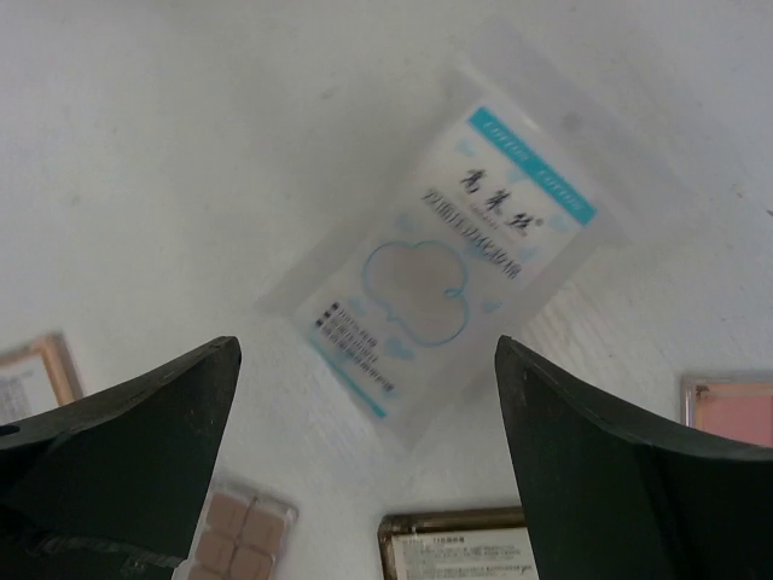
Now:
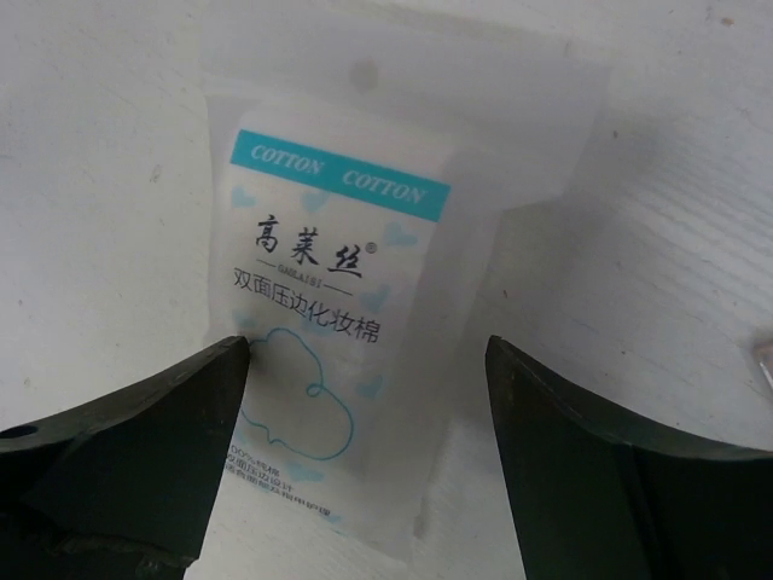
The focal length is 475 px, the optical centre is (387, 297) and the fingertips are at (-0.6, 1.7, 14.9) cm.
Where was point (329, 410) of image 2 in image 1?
[453, 310]
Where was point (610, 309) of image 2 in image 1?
[615, 327]
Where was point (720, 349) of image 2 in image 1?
[664, 373]
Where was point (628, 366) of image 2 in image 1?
[609, 366]
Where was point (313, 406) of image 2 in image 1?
[443, 304]
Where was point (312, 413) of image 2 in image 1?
[438, 308]
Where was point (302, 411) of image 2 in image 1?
[431, 304]
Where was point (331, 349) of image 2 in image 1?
[480, 271]
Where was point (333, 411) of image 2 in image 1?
[456, 312]
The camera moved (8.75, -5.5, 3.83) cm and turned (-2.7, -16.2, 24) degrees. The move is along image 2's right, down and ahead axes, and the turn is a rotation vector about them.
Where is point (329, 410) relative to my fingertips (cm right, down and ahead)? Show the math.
Same point in image 1: (453, 310)
Lens distortion: small
Corrected for the turn = (453, 310) rotated by (2.7, 16.2, -24) degrees = (590, 228)
Disparity in x = 590 - 329 = 261 px
Pixels from centre = 590 - 387 = 203 px
Depth = (focal length * move right - pixels from centre * move ahead) / disparity = (475 * 8.75 - 203 * 3.83) / 261 = (4156.25 - 777.49) / 261 = 3378.76 / 261 = 12.9 cm
Right of the camera = (x - centre x) * depth / focal length = (329 - 387) * 12.9 / 475 = -1.6 cm
Down from the camera = (y - centre y) * depth / focal length = (410 - 297) * 12.9 / 475 = 3.1 cm
From the fingertips = (right, down, depth) - fingertips = (-1.6, 3.1, 12.9) - (-0.6, 1.7, 14.9) = (-1.0, 1.4, -2.0) cm
Would the fingertips close on that exact spot? yes
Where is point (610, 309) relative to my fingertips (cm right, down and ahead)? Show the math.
Same point in image 1: (615, 327)
Lens distortion: small
Corrected for the turn = (615, 327) rotated by (2.7, 16.2, -24) degrees = (794, 162)
Disparity in x = 794 - 610 = 184 px
Pixels from centre = 794 - 387 = 407 px
Depth = (focal length * move right - pixels from centre * move ahead) / disparity = (475 * 8.75 - 407 * 3.83) / 184 = (4156.25 - 1558.81) / 184 = 2597.44 / 184 = 14.1 cm
Right of the camera = (x - centre x) * depth / focal length = (610 - 387) * 14.1 / 475 = 6.6 cm
Down from the camera = (y - centre y) * depth / focal length = (309 - 297) * 14.1 / 475 = 0.4 cm
From the fingertips = (right, down, depth) - fingertips = (6.6, 0.4, 14.1) - (-0.6, 1.7, 14.9) = (7.2, -1.3, -0.8) cm
Would the fingertips close on that exact spot? no
